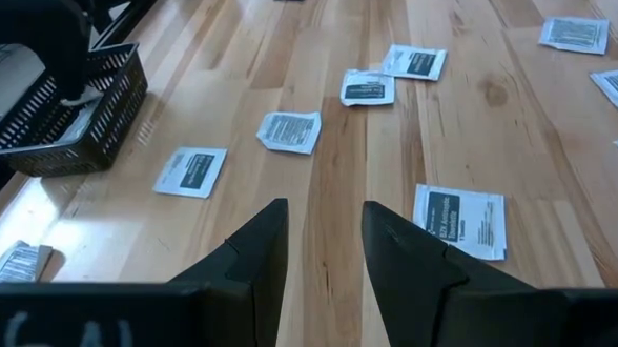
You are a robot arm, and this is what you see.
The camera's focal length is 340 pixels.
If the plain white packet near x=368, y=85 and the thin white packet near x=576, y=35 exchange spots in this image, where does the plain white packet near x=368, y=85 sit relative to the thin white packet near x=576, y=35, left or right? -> Right.
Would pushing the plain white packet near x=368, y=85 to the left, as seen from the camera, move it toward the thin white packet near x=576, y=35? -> No.
